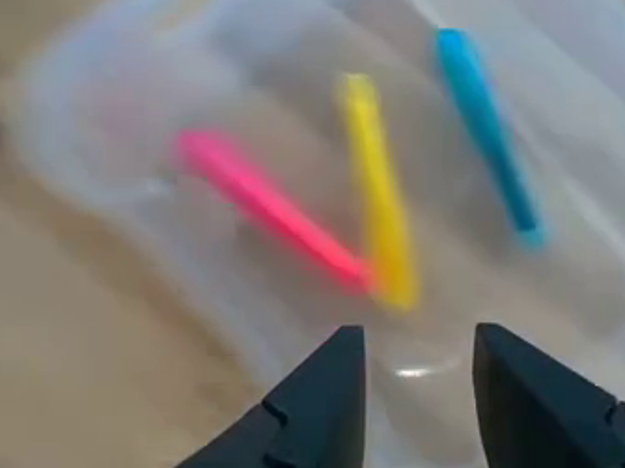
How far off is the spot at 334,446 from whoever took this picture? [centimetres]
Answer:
around 6.7 cm
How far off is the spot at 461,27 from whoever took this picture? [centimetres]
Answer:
around 22.7 cm
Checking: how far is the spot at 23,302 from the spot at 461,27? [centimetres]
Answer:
around 19.1 cm
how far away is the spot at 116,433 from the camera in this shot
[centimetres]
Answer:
around 22.9 cm
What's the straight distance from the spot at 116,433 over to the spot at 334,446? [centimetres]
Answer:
around 18.4 cm
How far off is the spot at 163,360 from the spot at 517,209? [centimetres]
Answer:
around 14.3 cm
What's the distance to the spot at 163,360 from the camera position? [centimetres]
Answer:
around 22.9 cm
